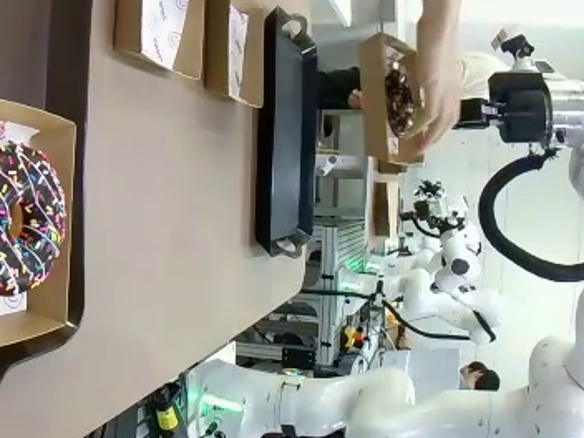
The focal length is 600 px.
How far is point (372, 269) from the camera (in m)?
2.806
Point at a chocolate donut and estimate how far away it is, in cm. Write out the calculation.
Location: (0, 259)
Edge pixels: (4, 145), (4, 294)
Size in the image = 294 - 145 = 149 px
Physical size ≈ 9.0 cm
Distance = focal length × physical size / size in the image = 600 × 9.0 / 149 = 36.2 cm
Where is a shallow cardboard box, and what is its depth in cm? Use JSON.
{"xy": [45, 314], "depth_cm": 41.1}
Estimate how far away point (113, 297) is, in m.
0.550
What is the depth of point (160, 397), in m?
0.910
